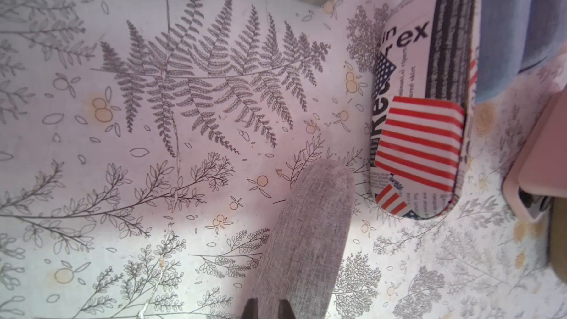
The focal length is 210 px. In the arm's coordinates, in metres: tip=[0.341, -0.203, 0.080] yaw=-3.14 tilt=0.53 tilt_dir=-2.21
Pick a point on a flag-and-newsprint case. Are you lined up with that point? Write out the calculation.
Flag-and-newsprint case: pixel (420, 148)
Where the gripper would land: (274, 306)
Error right in the image ≈ 0.116 m
Error up in the image ≈ 0.074 m
Image right, in the arm's axes = (cos(yaw), sin(yaw)) = (cos(-3.14), sin(-3.14)) = (-1.000, -0.002)
Image up, in the arm's axes = (-sin(yaw), cos(yaw)) = (0.002, -1.000)
Move = error right × image right + error up × image up = 0.116 × (-1.000, -0.002) + 0.074 × (0.002, -1.000) = (-0.116, -0.074) m
New position = tip + move = (0.341, -0.203) + (-0.116, -0.074) = (0.225, -0.277) m
Length of the move = √((-0.116)² + (-0.074)²) = 0.138 m
Lined up (within 0.02 m)? 0.138 ≥ 0.02, so no
